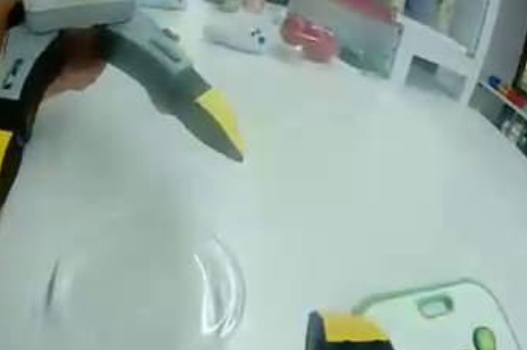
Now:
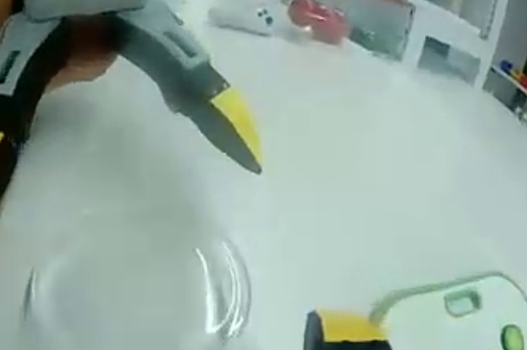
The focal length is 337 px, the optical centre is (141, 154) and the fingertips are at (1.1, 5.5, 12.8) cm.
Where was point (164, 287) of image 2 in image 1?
[169, 289]
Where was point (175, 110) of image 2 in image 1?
[162, 111]
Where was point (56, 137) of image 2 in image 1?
[52, 144]
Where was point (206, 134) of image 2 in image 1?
[191, 130]
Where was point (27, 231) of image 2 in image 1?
[29, 231]
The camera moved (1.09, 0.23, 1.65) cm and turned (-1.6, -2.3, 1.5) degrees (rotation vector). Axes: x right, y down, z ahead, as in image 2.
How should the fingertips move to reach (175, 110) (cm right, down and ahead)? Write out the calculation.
Same point in image 1: (162, 111)
Lens distortion: small
With the camera's turn undone = (162, 111) rotated by (1.6, 2.3, -1.5) degrees = (174, 101)
Shift in y = 101 - 110 = -9 px, too small to triangulate
Depth by eye: about 20.4 cm
Right of the camera = (x - centre x) * depth / focal length = (175 - 141) * 20.4 / 337 = 2.1 cm
Down from the camera = (y - centre y) * depth / focal length = (110 - 154) * 20.4 / 337 = -2.7 cm
Offset = (right, down, depth) - fingertips = (2.1, -2.7, 20.4) - (1.1, 5.5, 12.8) = (1.0, -8.2, 7.6) cm
Is that point where the fingertips would close? no
